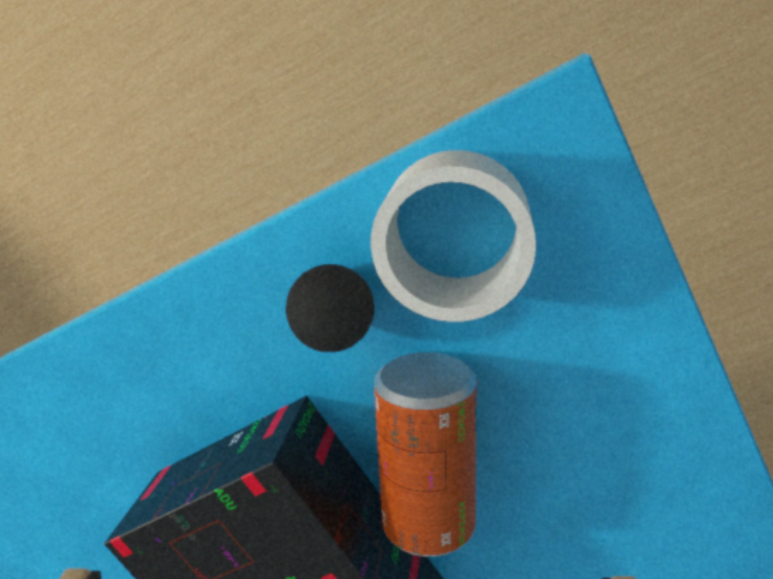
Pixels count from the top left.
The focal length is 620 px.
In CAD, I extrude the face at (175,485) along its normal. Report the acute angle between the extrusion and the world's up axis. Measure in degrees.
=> 90°.
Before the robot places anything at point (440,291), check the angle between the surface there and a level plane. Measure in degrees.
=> 90°.
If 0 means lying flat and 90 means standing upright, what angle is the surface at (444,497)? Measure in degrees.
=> 25°.
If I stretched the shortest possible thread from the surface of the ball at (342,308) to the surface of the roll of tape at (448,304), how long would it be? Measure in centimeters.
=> 2 centimeters.
